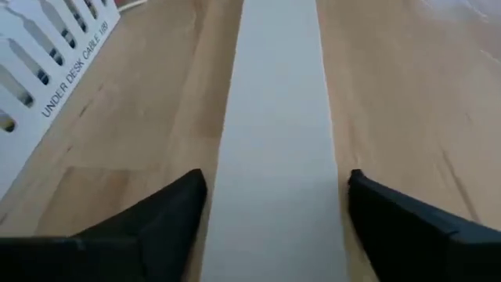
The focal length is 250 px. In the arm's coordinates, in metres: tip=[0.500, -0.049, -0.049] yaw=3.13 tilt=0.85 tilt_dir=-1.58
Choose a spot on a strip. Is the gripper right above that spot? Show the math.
Strip: at (279, 141)
Going straight down, the gripper lands at: (275, 184)
Offset right in the picture ≈ 0.001 m
Offset up in the picture ≈ 0.014 m
Picture right, in the arm's axes = (cos(yaw), sin(yaw)) = (cos(3.13), sin(3.13)) = (-1.000, 0.012)
Picture up, in the arm's axes = (-sin(yaw), cos(yaw)) = (-0.012, -1.000)
Move = offset right × picture right + offset up × picture up = 0.001 × (-1.000, 0.012) + 0.014 × (-0.012, -1.000) = (-0.001, -0.014) m
New position = tip + move = (0.500, -0.049) + (-0.001, -0.014) = (0.499, -0.063) m
Distance to move = √((-0.001)² + (-0.014)²) = 0.014 m
Lined up (within 0.02 m)? 0.014 < 0.02, so yes
